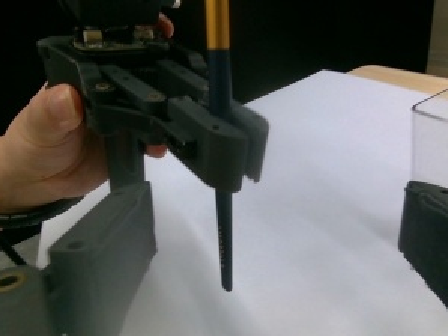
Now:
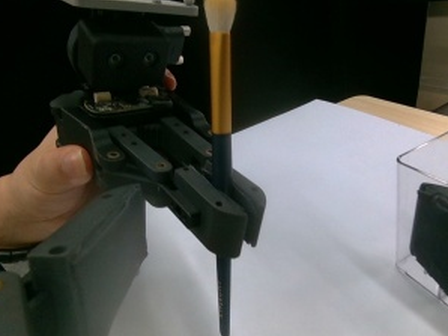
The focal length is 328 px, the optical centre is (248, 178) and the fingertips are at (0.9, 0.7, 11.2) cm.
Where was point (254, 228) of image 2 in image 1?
[256, 158]
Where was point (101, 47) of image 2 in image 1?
out of view
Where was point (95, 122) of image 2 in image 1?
[84, 58]
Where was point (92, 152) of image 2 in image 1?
[80, 88]
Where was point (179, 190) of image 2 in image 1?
[174, 121]
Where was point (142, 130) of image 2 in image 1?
[136, 72]
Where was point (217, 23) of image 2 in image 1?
out of view
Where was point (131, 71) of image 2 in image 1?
[122, 6]
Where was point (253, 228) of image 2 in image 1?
[255, 158]
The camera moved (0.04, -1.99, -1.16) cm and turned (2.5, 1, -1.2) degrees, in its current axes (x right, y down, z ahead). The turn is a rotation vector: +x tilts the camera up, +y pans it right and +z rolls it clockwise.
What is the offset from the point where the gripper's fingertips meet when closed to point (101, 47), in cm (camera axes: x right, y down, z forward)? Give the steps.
Match in image 1: out of view, so can't triangulate
Depth by eye ≈ 16.0 cm
Right of the camera = (x - centre x) * depth / focal length = (101 - 248) * 16.0 / 328 = -7.2 cm
Down from the camera = (y - centre y) * depth / focal length = (47 - 178) * 16.0 / 328 = -6.4 cm
Offset = (right, down, depth) - fingertips = (-7.2, -6.4, 16.0) - (0.9, 0.7, 11.2) = (-8.1, -7.1, 4.8) cm
Would the fingertips close on that exact spot? no
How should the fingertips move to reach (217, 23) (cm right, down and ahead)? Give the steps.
Match in image 1: out of view, so can't triangulate
Depth by eye ≈ 10.3 cm
Right of the camera = (x - centre x) * depth / focal length = (217 - 248) * 10.3 / 328 = -1.0 cm
Down from the camera = (y - centre y) * depth / focal length = (23 - 178) * 10.3 / 328 = -4.9 cm
Offset = (right, down, depth) - fingertips = (-1.0, -4.9, 10.3) - (0.9, 0.7, 11.2) = (-1.9, -5.6, -0.9) cm
Would the fingertips close on that exact spot? no
